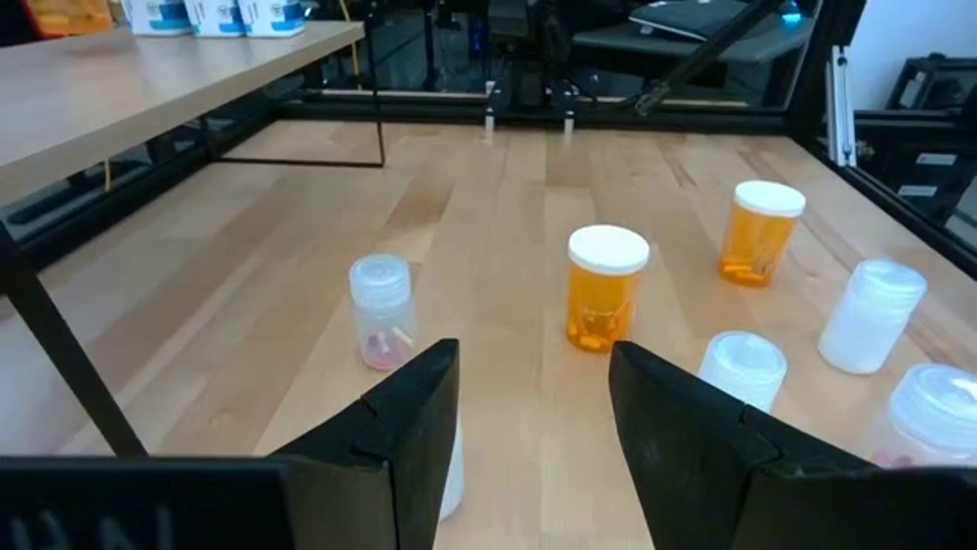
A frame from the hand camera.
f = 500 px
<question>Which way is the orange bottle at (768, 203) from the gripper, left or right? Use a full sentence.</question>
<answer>To reach the orange bottle at (768, 203), the hand has to go right.</answer>
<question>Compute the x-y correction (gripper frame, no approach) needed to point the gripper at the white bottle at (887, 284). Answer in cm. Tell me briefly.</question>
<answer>It's 19.9 centimeters to the right and 3.6 centimeters down.</answer>
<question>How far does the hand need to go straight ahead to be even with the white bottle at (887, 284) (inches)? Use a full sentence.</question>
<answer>Measured along the approach axis, the fingertips are short of the white bottle at (887, 284) by 5.8 inches.</answer>
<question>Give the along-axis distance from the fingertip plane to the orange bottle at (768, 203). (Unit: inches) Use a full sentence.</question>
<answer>Looking down the gripper's axis, the fingertips are behind the orange bottle at (768, 203) by 9.3 inches.</answer>
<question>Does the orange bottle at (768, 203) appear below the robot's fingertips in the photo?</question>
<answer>No.</answer>
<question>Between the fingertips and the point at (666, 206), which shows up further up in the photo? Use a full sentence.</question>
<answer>In the photo, the point at (666, 206) appears further up.</answer>
